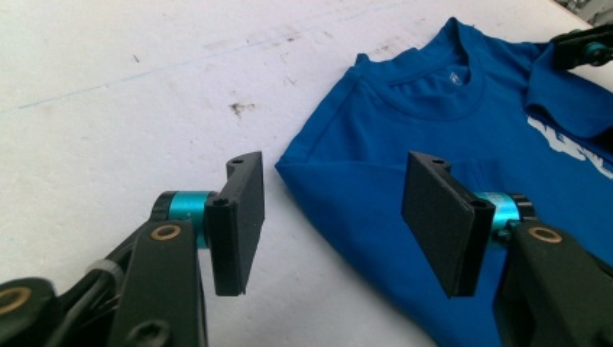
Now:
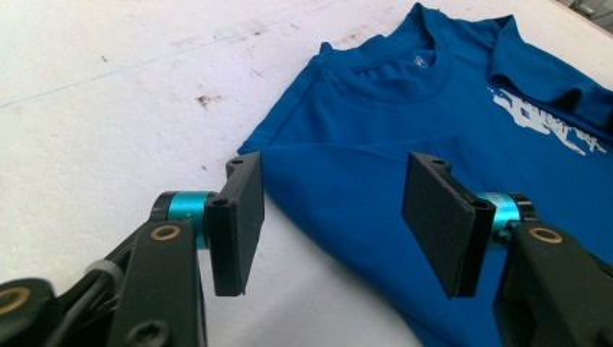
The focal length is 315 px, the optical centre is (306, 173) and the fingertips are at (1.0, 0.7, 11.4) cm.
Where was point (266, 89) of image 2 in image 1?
[300, 99]
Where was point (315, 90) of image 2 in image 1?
[352, 103]
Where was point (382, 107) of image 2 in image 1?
[417, 124]
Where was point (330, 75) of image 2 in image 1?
[367, 89]
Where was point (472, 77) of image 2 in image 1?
[506, 97]
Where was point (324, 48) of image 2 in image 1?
[361, 59]
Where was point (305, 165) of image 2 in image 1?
[343, 183]
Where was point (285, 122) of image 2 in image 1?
[321, 135]
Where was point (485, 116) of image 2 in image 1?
[519, 139]
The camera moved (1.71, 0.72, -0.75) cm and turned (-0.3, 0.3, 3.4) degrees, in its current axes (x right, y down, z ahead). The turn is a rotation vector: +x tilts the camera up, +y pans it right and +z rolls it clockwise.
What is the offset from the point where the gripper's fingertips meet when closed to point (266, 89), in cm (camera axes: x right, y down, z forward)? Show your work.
Match in image 1: (300, 99)
Lens distortion: small
Corrected for the turn = (300, 99) rotated by (0.3, -0.3, -3.4) degrees = (294, 98)
Disparity in x = 294 - 266 = 28 px
Pixels from centre = 294 - 306 = -12 px
Depth = (focal length · move right - pixels from centre · move ahead) / disparity = (315 · 1.71 - (-12) · (-0.75)) / 28 = (538.65 - 9) / 28 = 529.65 / 28 = 18.9 cm
Right of the camera = (x - centre x) · depth / focal length = (266 - 306) · 18.9 / 315 = -2.4 cm
Down from the camera = (y - centre y) · depth / focal length = (89 - 173) · 18.9 / 315 = -5.0 cm
Offset = (right, down, depth) - fingertips = (-2.4, -5.0, 18.9) - (1.0, 0.7, 11.4) = (-3.4, -5.7, 7.5) cm
Between the fingers? no
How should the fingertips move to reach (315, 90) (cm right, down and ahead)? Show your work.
Match in image 1: (352, 103)
Lens distortion: small
Corrected for the turn = (352, 103) rotated by (0.3, -0.3, -3.4) degrees = (346, 99)
Disparity in x = 346 - 315 = 31 px
Pixels from centre = 346 - 306 = 40 px
Depth = (focal length · move right - pixels from centre · move ahead) / disparity = (315 · 1.71 - 40 · (-0.75)) / 31 = (538.65 - (-30)) / 31 = 568.65 / 31 = 18.3 cm
Right of the camera = (x - centre x) · depth / focal length = (315 - 306) · 18.3 / 315 = 0.5 cm
Down from the camera = (y - centre y) · depth / focal length = (90 - 173) · 18.3 / 315 = -4.8 cm
Offset = (right, down, depth) - fingertips = (0.5, -4.8, 18.3) - (1.0, 0.7, 11.4) = (-0.5, -5.5, 6.9) cm
Between the fingers? no
